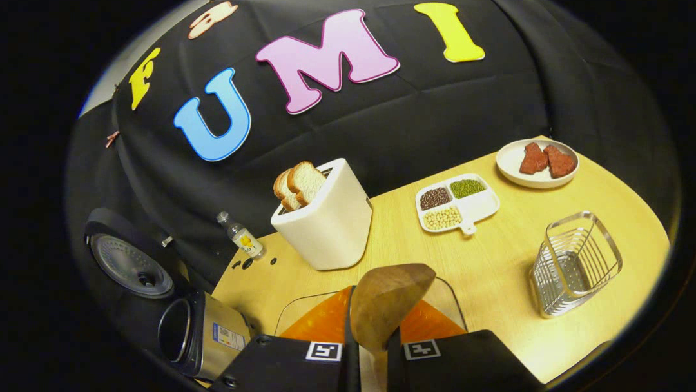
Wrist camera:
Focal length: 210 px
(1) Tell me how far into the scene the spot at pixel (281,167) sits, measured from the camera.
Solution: 0.608 metres.
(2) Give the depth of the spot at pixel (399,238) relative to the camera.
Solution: 0.385 metres.
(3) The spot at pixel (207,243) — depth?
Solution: 0.769 metres.
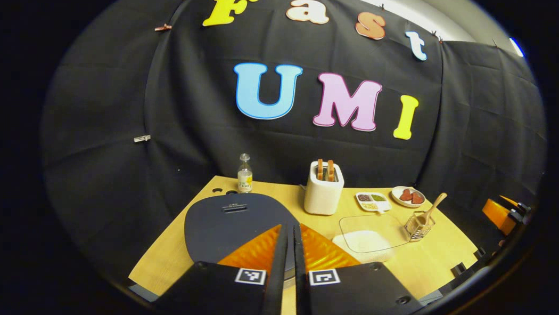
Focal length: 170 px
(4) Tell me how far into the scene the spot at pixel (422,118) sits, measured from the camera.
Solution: 0.766 metres.
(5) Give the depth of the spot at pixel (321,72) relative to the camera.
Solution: 0.719 metres.
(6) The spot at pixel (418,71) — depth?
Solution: 0.645 metres.
